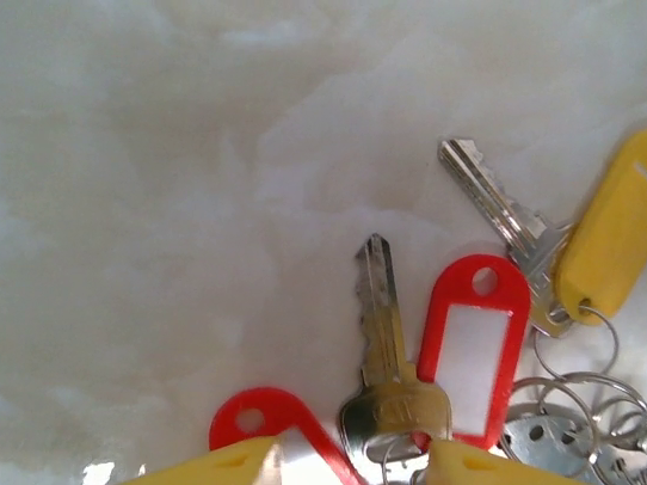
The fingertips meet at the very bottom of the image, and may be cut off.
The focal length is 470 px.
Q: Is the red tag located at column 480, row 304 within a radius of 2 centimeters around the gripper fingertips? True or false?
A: False
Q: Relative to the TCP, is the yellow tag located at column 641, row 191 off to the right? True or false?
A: True
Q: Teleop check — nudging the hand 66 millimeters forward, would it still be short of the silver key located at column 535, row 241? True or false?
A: False
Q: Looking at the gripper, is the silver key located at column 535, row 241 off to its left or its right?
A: Right
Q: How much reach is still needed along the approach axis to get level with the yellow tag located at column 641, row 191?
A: Approx. 1.5 inches
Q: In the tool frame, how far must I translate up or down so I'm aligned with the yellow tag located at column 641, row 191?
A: Up 1.8 inches
